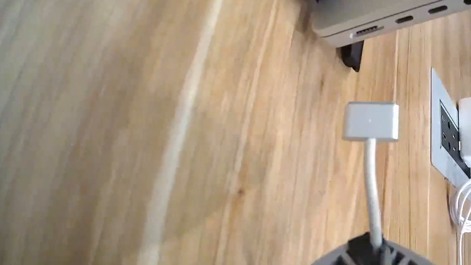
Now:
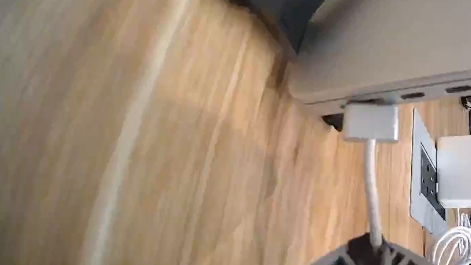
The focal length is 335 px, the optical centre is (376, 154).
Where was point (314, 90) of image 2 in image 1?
[331, 24]
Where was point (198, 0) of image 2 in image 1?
out of view
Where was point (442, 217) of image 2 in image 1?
[466, 173]
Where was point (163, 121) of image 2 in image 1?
[224, 44]
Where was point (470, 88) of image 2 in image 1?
[453, 7]
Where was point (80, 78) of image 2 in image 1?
[170, 9]
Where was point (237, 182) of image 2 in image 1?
[277, 97]
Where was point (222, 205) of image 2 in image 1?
[267, 111]
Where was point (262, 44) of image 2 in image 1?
out of view
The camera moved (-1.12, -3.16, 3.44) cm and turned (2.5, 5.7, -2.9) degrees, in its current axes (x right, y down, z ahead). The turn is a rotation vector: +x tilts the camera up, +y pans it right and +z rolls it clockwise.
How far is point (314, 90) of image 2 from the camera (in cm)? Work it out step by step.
Same point in image 1: (331, 24)
Lens distortion: small
With the camera's turn undone = (331, 24) rotated by (-2.5, -5.7, 2.9) degrees = (304, 36)
Disparity in y = 36 − 90 = -54 px
Pixels from centre = 36 − 154 = -118 px
Depth = (focal length × move down − pixels from centre × move ahead) / disparity = (335 × (-3.16) − (-118) × 3.44) / (-54) = (-1058.6 − (-405.92)) / (-54) = -652.68 / (-54) = 12.1 cm
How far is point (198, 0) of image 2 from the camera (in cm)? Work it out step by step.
Same point in image 1: out of view, so can't triangulate
Depth ≈ 9.9 cm
